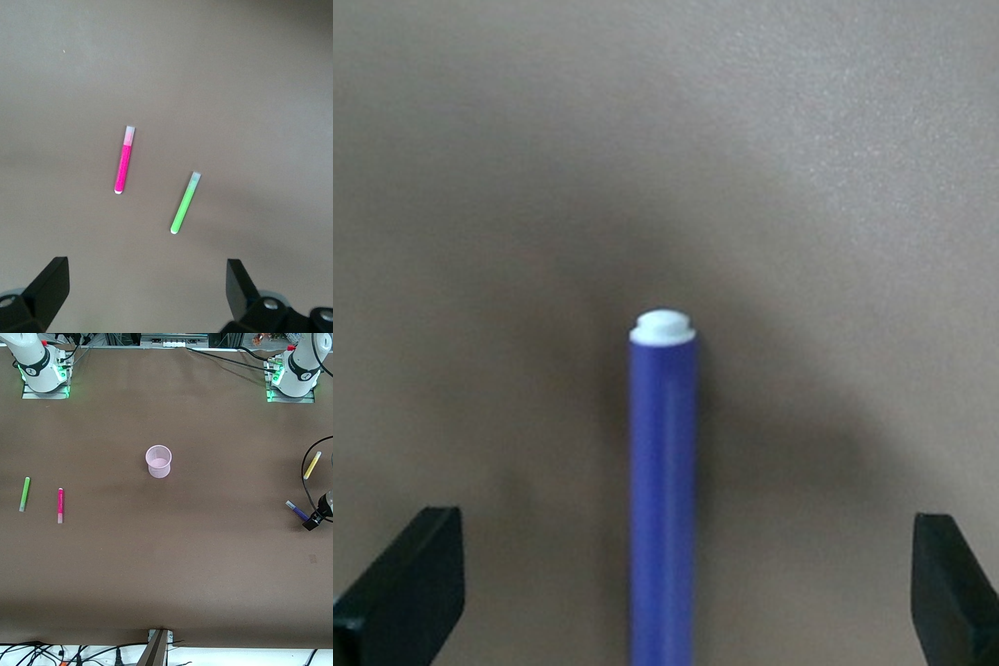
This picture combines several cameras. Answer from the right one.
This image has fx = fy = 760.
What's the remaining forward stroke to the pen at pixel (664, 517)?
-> 0.8 cm
